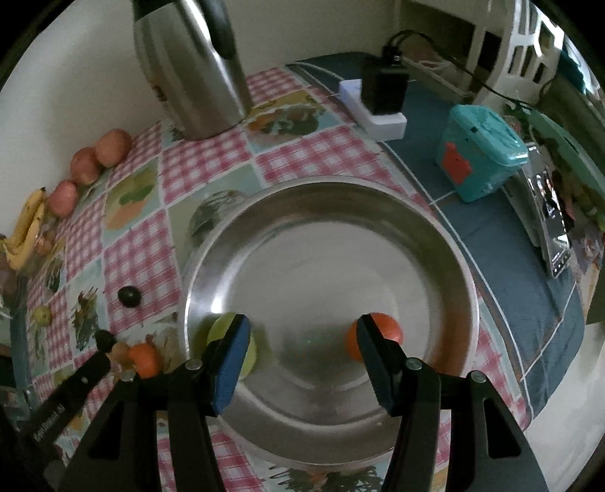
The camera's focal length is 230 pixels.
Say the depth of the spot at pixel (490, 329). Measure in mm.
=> 156mm.
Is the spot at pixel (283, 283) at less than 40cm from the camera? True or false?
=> True.
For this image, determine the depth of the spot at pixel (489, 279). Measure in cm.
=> 17.4cm.
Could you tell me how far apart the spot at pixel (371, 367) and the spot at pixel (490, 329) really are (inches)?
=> 6.5in.
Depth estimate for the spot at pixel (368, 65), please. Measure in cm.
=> 17.2cm.
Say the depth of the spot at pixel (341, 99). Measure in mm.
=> 270mm.
